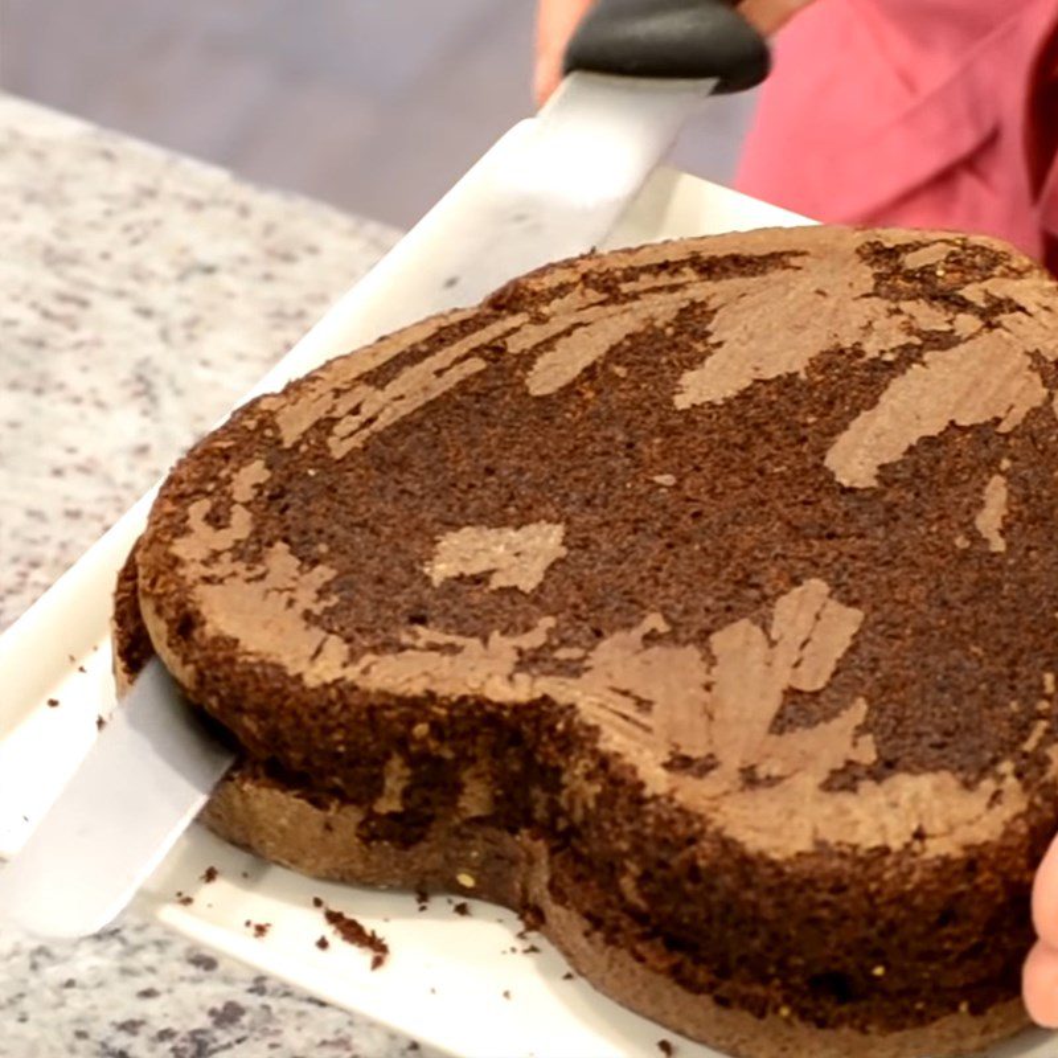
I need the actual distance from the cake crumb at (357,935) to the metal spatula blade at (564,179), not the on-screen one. 0.228 m
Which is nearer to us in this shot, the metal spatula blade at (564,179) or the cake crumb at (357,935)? the cake crumb
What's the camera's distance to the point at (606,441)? 0.607 m
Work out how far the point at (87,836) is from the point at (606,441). 0.148 m
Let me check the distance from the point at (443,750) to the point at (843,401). 0.128 m
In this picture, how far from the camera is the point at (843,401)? 0.615 m
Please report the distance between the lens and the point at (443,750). 0.569 m
